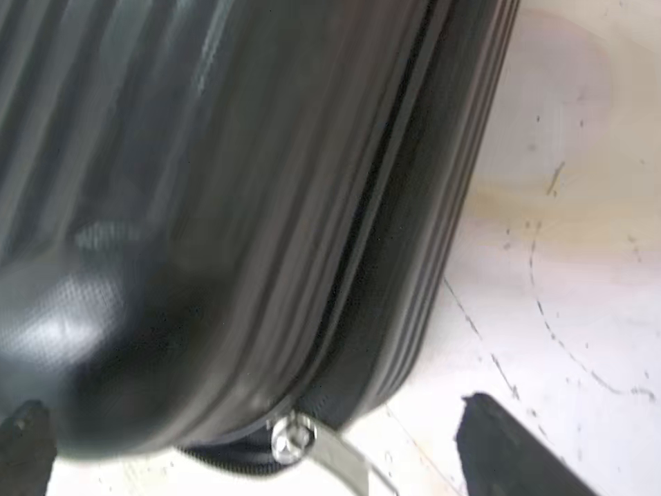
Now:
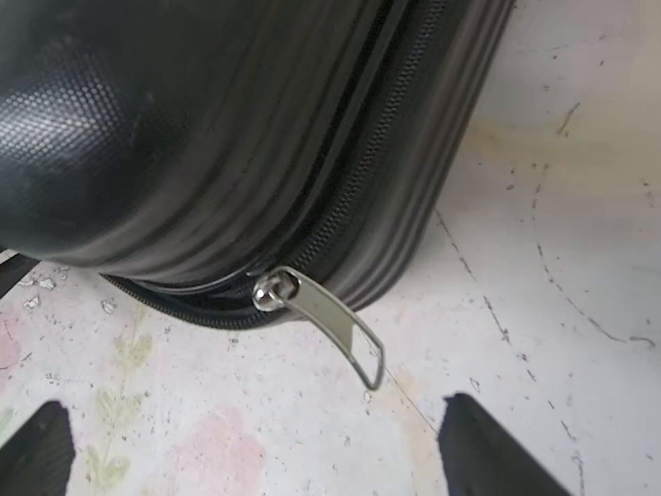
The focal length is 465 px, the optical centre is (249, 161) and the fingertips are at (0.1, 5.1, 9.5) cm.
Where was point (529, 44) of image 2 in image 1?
[514, 107]
